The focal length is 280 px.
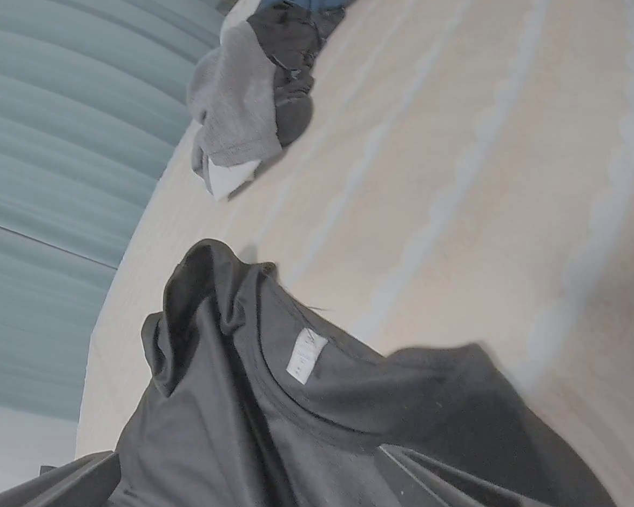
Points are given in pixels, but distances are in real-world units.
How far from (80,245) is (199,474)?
1.598 metres

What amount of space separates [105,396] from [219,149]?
62.0 cm

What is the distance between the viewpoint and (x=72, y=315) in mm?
1285

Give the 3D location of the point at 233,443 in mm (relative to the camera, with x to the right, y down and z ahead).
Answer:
(-49, 121, 146)

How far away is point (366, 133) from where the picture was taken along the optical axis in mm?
227

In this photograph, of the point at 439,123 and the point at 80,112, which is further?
the point at 80,112

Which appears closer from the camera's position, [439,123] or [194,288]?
[439,123]

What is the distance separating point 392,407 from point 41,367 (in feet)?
7.787

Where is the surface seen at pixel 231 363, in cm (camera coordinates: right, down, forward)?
(-6.5, 8.6, 20.1)

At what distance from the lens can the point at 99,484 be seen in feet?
0.156

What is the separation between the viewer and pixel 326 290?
0.609 ft

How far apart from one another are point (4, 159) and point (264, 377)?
1696 millimetres

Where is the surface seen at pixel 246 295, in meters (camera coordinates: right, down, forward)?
(-0.058, 0.034, 0.225)

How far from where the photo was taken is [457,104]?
0.581 feet

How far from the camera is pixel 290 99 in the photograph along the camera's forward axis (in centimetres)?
29.3

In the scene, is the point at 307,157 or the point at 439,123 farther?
the point at 307,157

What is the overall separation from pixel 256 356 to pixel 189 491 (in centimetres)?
14.3

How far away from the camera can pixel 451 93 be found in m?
0.184

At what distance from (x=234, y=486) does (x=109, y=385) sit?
1.923 ft

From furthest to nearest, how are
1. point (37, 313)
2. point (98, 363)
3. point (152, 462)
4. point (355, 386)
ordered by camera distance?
1. point (37, 313)
2. point (98, 363)
3. point (152, 462)
4. point (355, 386)

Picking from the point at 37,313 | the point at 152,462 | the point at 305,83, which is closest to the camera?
the point at 152,462

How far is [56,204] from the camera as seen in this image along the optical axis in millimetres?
1058

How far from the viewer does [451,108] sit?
7.05 inches
